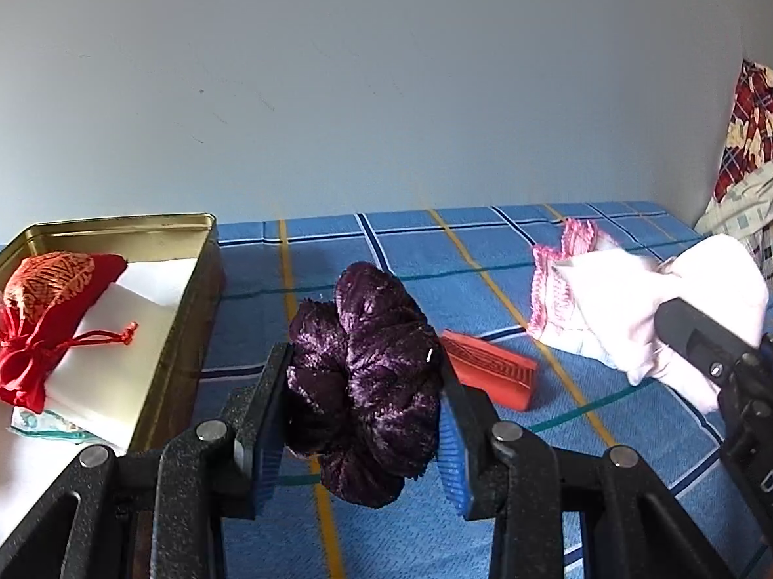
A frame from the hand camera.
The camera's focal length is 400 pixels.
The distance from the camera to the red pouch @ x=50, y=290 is 0.174 metres.
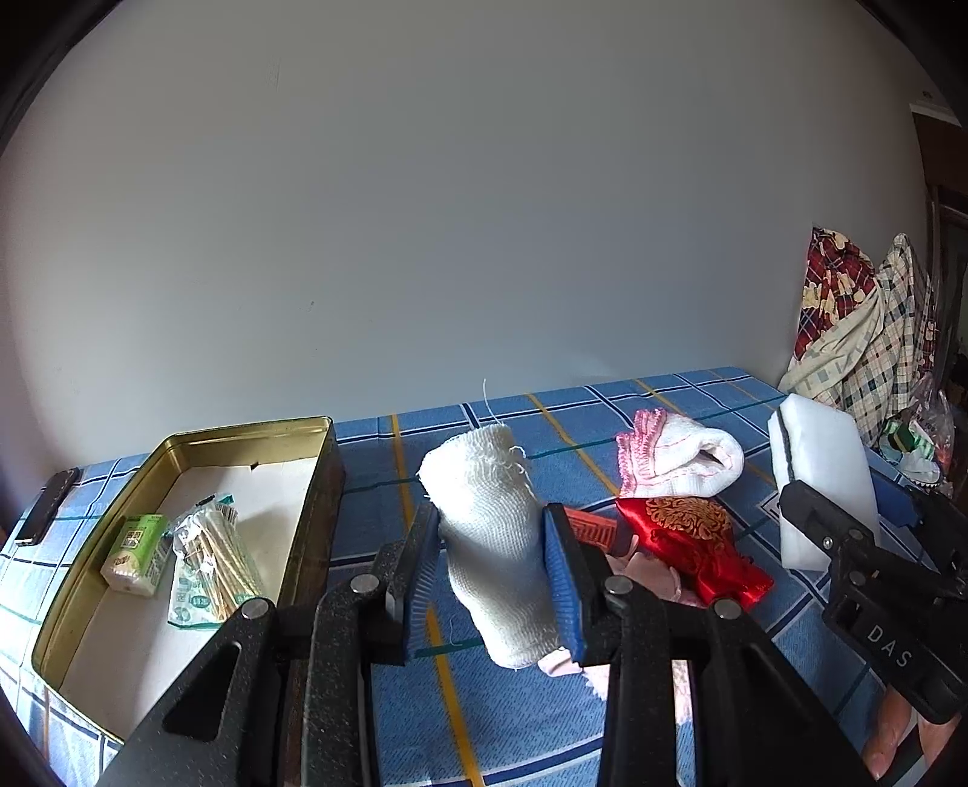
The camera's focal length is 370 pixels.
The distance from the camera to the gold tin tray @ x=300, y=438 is 0.302 metres.
